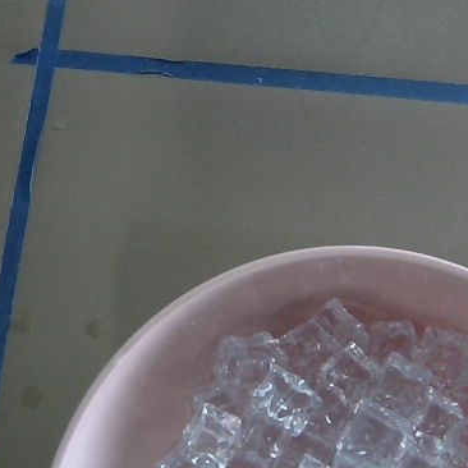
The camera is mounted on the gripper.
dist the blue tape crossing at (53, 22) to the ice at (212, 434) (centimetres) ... 23.0
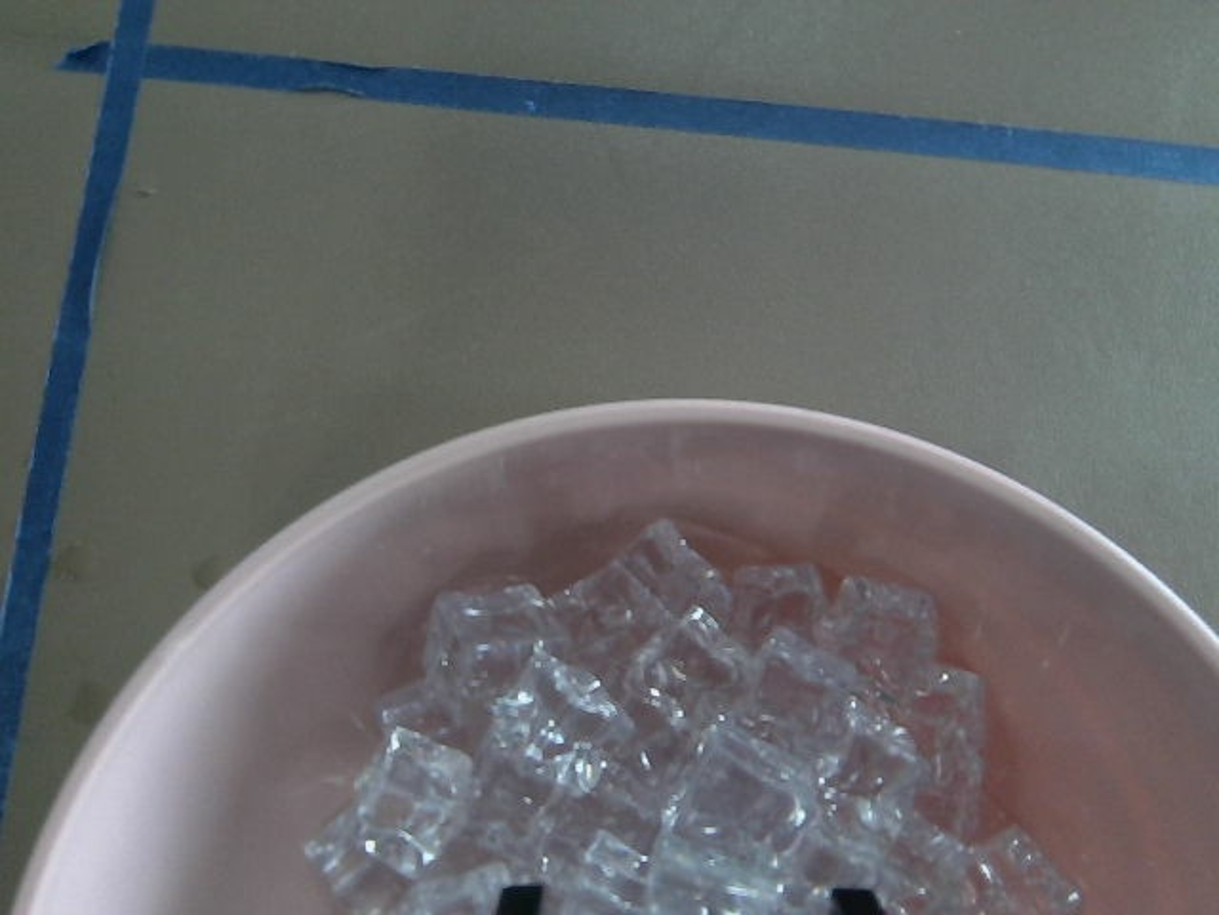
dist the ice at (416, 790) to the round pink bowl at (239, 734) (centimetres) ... 3.9
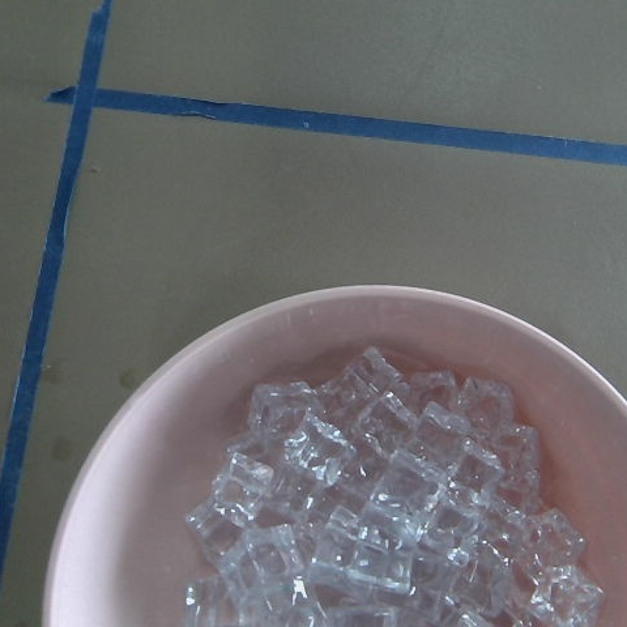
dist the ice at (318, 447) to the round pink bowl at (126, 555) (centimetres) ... 7.9
